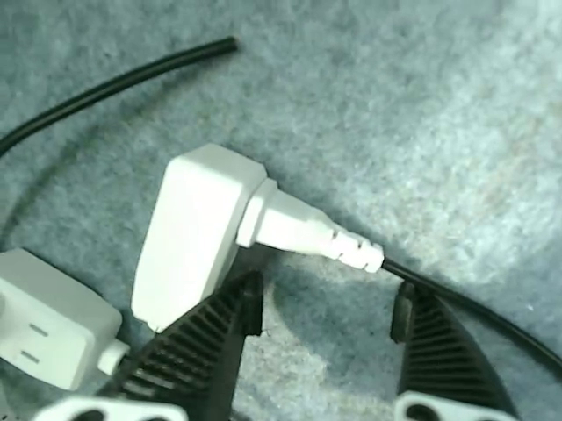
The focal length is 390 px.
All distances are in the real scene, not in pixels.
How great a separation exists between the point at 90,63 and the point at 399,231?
107 mm

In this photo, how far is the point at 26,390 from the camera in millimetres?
163

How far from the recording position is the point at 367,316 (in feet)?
0.405

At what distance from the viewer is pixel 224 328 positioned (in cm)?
9.5

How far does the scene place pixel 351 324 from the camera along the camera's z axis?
0.412 ft

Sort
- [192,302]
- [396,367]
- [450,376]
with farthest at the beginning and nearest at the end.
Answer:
[396,367]
[192,302]
[450,376]

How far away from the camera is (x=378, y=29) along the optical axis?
10.3cm

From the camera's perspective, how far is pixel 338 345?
0.422ft

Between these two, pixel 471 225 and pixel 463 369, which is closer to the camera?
pixel 463 369

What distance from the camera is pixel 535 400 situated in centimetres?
11.8

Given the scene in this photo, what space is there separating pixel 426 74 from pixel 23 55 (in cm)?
12.4

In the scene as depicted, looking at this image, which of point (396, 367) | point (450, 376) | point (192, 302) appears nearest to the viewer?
point (450, 376)

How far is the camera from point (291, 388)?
0.446 feet

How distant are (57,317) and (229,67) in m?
0.097

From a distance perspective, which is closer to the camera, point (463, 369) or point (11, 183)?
point (463, 369)

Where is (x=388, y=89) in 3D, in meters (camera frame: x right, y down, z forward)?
(0.027, -0.033, 0.108)

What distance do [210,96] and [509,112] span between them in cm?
8.2

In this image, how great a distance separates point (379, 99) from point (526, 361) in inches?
3.45

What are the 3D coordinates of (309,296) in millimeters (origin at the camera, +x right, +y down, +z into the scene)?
(6, 27, 127)

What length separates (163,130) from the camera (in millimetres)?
123

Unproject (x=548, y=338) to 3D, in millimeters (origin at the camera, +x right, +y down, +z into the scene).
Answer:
(74, 36, 113)

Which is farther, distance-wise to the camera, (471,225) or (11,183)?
(11,183)

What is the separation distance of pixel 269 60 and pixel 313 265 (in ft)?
0.204
